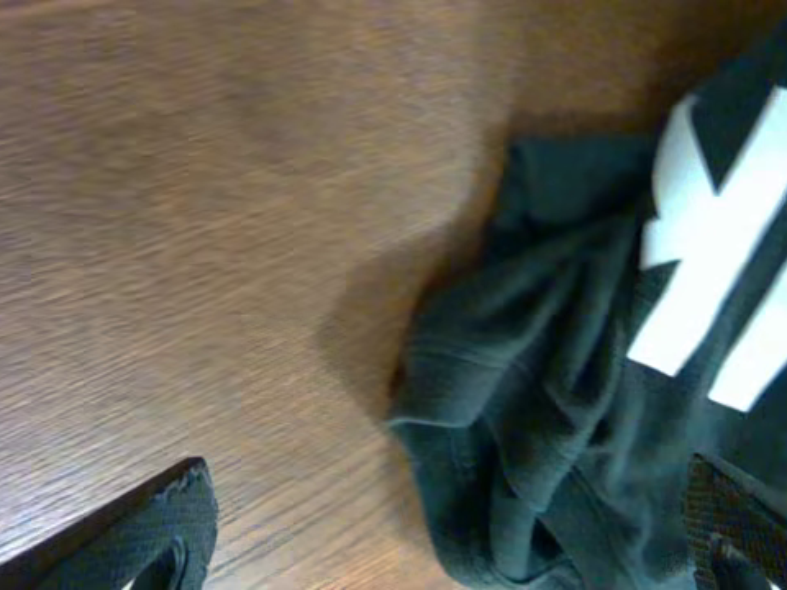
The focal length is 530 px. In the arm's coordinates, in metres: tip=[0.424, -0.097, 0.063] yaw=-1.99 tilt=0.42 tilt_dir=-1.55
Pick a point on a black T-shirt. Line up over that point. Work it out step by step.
Black T-shirt: pixel (710, 305)
Going straight down, the gripper lands at: (356, 342)
Offset right in the image ≈ 0.087 m
Offset up in the image ≈ 0.017 m
Image right, in the arm's axes = (cos(yaw), sin(yaw)) = (cos(-1.99), sin(-1.99)) = (-0.407, -0.913)
Image up, in the arm's axes = (-sin(yaw), cos(yaw)) = (0.913, -0.407)
Move = offset right × image right + offset up × image up = 0.087 × (-0.407, -0.913) + 0.017 × (0.913, -0.407) = (-0.020, -0.086) m
New position = tip + move = (0.424, -0.097) + (-0.020, -0.086) = (0.404, -0.183) m
Distance to move = √((-0.020)² + (-0.086)²) = 0.088 m
Lined up before moving (within 0.02 m)? 0.088 ≥ 0.02, so no
